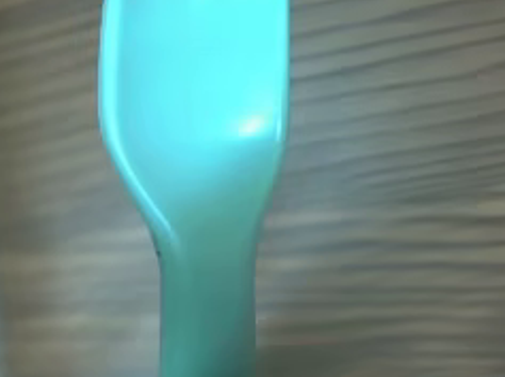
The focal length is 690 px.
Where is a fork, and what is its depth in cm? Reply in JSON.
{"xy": [216, 130], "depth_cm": 9.9}
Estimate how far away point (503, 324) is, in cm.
26.6
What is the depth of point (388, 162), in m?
0.277
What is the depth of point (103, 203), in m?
0.285
